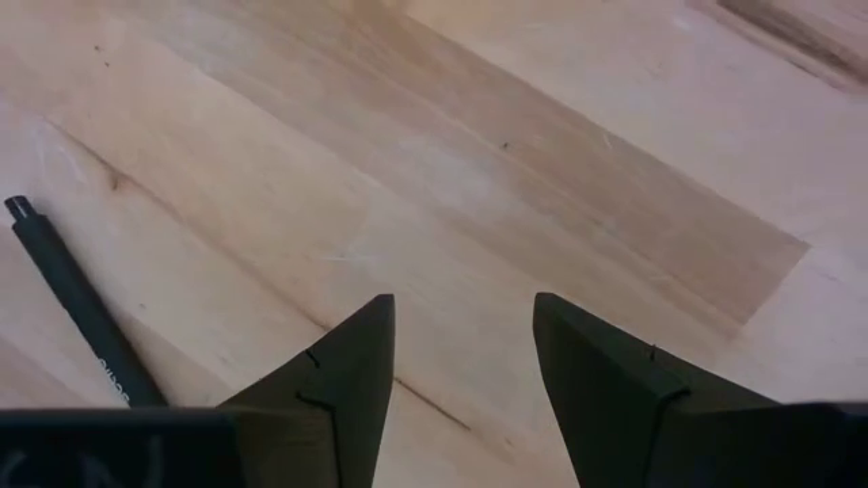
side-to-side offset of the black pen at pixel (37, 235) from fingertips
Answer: left by 14.9 centimetres
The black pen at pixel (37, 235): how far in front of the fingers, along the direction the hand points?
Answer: approx. 4.8 centimetres
